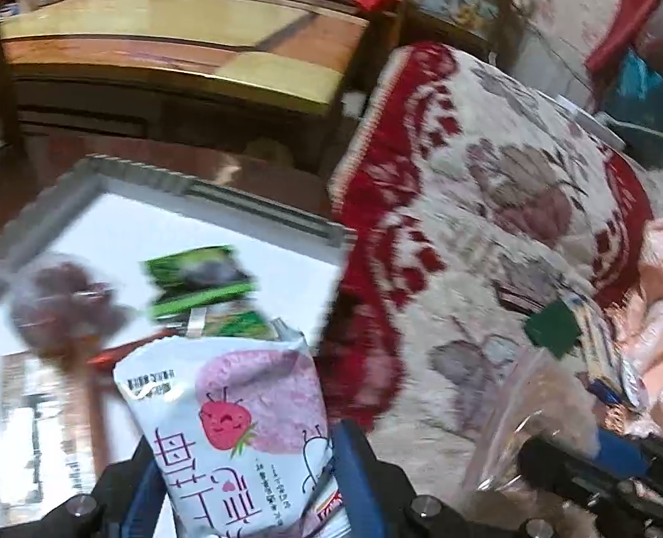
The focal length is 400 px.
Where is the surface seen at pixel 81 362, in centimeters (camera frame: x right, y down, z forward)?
(-13.1, 4.7, 17.6)

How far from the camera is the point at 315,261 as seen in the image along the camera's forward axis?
0.983 feet

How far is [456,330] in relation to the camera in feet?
1.021

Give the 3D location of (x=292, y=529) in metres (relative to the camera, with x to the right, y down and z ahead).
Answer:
(-0.008, 0.073, 0.096)

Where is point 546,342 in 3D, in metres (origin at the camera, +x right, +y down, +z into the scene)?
(0.204, 0.059, 0.330)

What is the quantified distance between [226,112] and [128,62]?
17.3 cm

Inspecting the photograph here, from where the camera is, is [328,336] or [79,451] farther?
[328,336]

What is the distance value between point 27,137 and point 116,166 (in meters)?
0.197

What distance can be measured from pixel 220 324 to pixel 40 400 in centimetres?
10.8

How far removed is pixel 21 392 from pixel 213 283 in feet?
0.411

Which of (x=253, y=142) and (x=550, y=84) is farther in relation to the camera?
(x=550, y=84)

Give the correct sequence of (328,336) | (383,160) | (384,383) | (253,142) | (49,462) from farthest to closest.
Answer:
(253,142) > (383,160) > (328,336) > (384,383) > (49,462)

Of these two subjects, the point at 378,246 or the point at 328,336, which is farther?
the point at 378,246

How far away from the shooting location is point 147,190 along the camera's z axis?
0.291 metres

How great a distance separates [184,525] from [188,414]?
3.1cm

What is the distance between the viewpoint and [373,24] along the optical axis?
4.364ft

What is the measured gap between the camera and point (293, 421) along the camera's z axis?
103 mm

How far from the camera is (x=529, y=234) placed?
1.600 feet

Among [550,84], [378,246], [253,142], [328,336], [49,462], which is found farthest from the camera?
[550,84]

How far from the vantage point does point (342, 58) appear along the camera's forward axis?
67.8cm

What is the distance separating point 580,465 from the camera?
117 millimetres

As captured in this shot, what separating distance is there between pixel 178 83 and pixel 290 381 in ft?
1.740

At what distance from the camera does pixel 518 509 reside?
12.7cm
